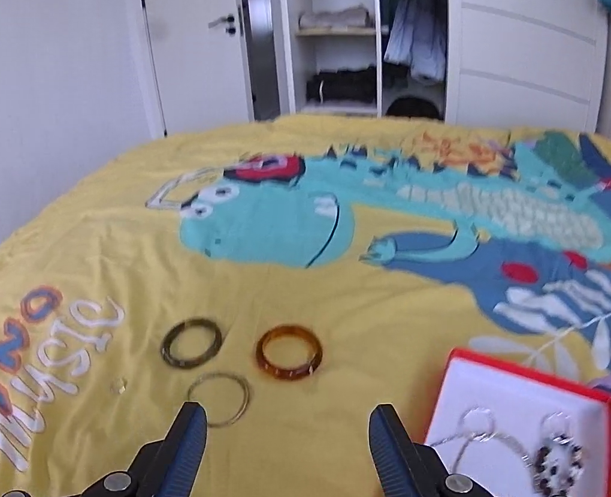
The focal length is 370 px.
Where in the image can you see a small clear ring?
[119, 386]

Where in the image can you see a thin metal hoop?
(220,400)

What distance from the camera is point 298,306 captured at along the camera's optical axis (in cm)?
46.5

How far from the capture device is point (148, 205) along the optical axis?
2.502 ft

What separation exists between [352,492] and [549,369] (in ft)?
0.895

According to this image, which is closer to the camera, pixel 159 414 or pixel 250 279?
pixel 159 414

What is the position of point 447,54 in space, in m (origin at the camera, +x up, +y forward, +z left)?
(0.827, 1.308, -0.581)

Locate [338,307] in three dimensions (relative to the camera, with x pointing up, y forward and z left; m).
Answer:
(-0.074, 0.459, -0.042)

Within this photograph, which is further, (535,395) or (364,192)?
(364,192)

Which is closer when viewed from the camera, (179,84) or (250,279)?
(250,279)

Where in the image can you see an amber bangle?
[290, 362]

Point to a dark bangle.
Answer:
(191, 350)

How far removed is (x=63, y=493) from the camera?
0.800 feet

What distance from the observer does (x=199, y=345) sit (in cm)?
42.0

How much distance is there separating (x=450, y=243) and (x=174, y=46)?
82.54 inches

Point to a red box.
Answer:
[453, 382]

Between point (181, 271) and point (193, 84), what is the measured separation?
72.16 inches

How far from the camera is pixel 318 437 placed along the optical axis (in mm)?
313

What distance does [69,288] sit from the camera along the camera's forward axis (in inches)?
20.58

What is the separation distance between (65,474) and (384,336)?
389 mm

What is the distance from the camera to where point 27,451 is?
274 mm

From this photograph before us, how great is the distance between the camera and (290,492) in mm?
266
